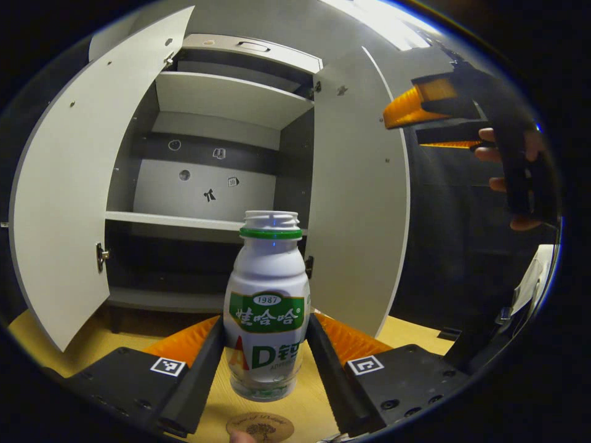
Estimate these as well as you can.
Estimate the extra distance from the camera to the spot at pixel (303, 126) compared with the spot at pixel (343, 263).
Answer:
about 20.8 centimeters
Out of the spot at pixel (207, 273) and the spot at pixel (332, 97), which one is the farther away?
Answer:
the spot at pixel (207, 273)
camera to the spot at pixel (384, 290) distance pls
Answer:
about 28.7 centimeters
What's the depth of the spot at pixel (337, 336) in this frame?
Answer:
about 10.2 centimeters
